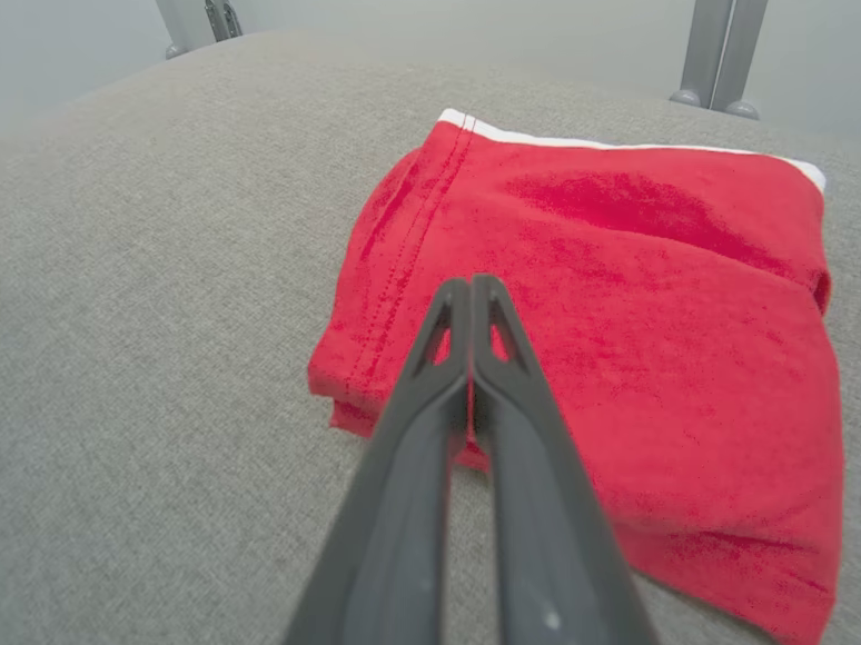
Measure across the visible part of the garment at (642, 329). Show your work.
Actual size ≈ 15.7 cm
Edges: (370, 196), (840, 426)
Apparent size = √((840 − 370)² + (426 − 196)²) = 523 px
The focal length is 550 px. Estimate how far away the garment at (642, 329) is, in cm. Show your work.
Depth = focal length × actual size ÷ apparent size = 550 × 15.7 ÷ 523 = 16.5 cm
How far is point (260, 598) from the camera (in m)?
0.16
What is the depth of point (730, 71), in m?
0.61
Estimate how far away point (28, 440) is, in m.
0.21
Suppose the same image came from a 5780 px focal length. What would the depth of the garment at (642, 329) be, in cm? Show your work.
Depth = focal length × actual size ÷ apparent size = 5780 × 15.7 ÷ 523 = 173.5 cm
